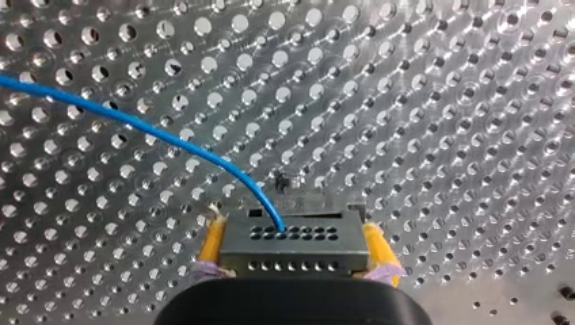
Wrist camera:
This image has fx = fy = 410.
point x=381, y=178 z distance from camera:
271 mm.
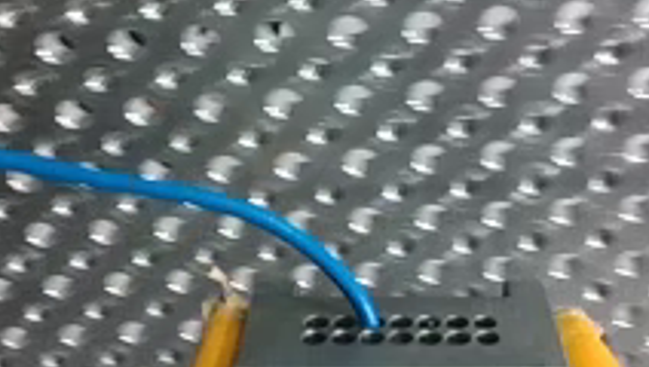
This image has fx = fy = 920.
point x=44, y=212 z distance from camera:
302 mm.
